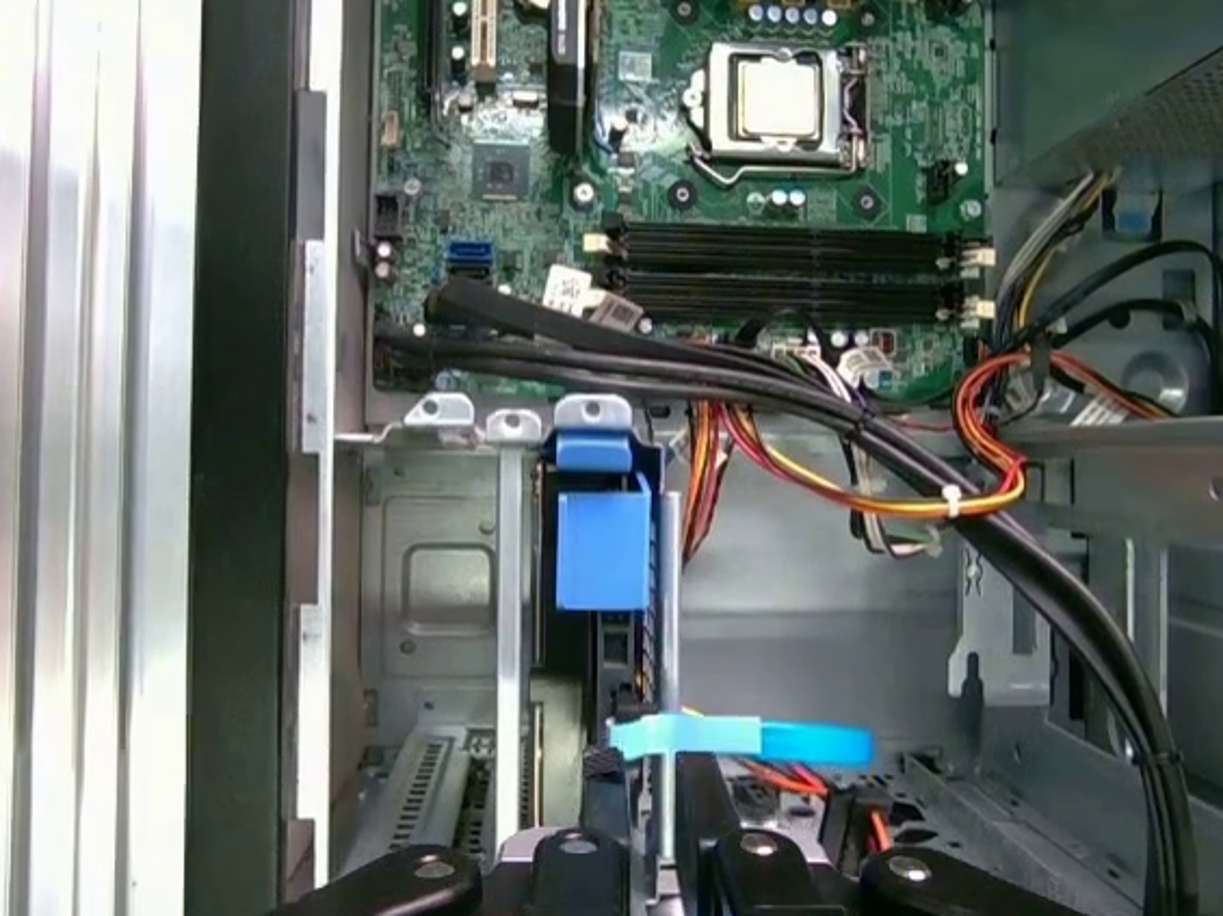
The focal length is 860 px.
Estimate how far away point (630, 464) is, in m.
0.204
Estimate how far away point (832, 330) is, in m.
0.337
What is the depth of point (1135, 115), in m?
0.285
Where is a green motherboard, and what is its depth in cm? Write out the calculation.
Location: (466, 167)
Opposite edges: (375, 121), (983, 121)
Size in the image = 983 - 375 = 608 px
Physical size ~ 24.6 cm
Depth = focal length * physical size / size in the image = 860 * 24.6 / 608 = 34.8 cm
